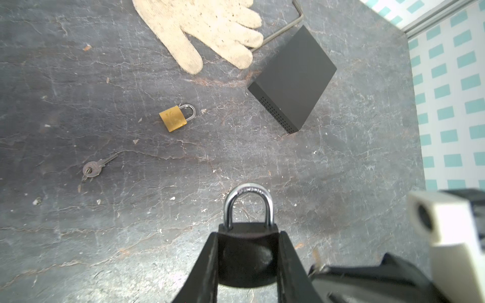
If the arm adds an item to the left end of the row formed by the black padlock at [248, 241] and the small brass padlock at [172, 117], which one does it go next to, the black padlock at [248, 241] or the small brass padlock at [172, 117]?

the small brass padlock

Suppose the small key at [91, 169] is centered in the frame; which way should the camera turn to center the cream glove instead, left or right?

right

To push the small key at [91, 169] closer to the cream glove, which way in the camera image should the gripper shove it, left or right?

right

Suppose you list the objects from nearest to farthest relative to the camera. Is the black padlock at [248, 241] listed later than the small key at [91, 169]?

no

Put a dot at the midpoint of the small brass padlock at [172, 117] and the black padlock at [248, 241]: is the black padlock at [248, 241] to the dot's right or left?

right

